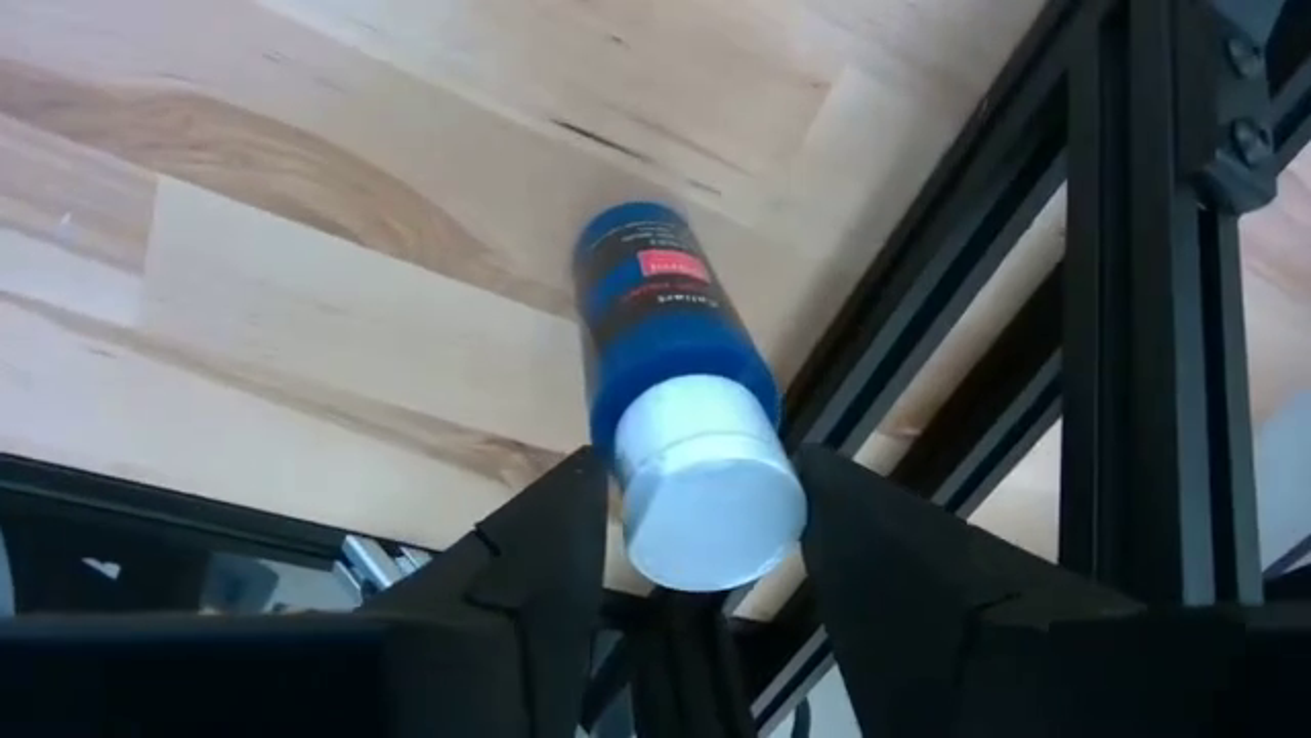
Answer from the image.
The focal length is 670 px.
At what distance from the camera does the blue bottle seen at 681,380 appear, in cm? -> Roughly 10.8 cm.
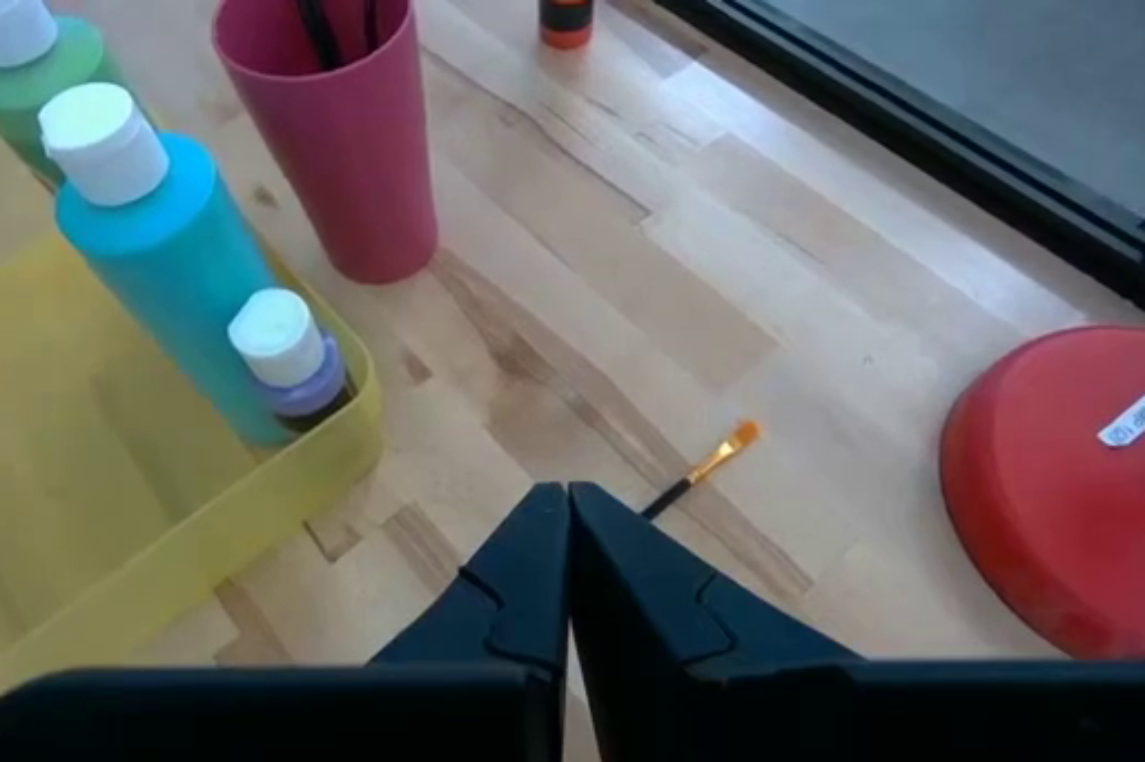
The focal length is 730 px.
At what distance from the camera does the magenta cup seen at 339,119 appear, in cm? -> Roughly 27.1 cm.
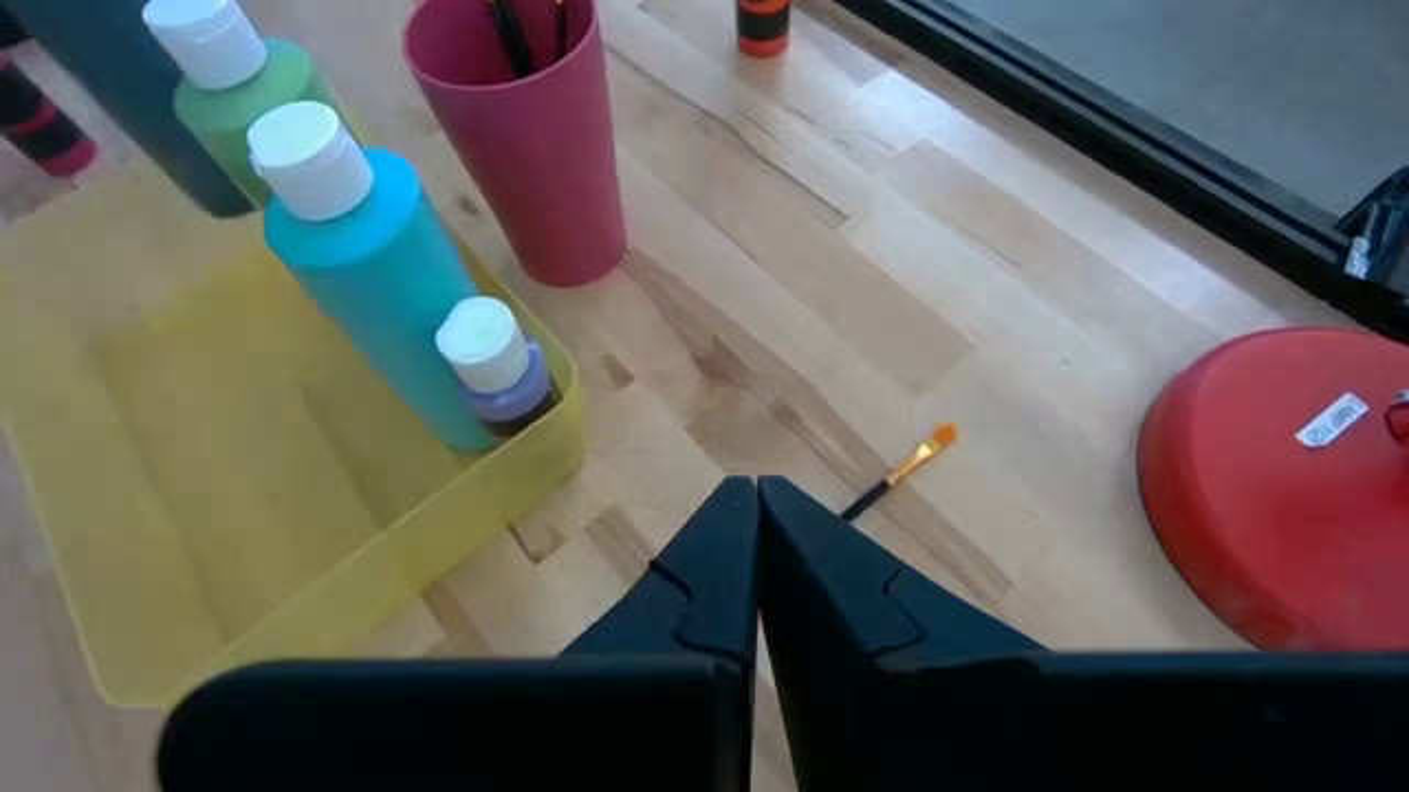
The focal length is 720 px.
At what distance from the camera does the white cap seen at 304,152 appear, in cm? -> Roughly 19.3 cm.
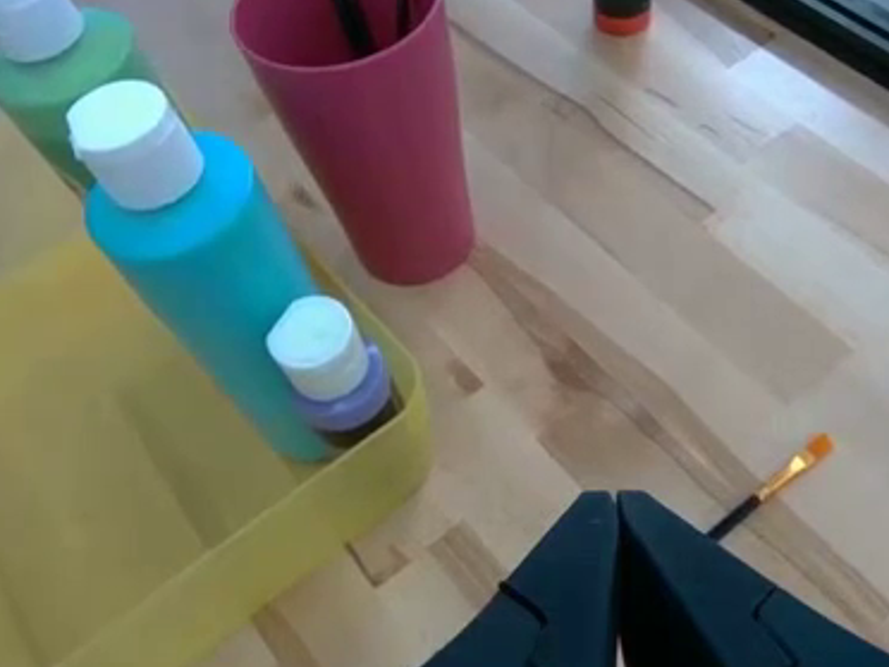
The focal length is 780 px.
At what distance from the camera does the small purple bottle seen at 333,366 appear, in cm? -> Roughly 23.2 cm.
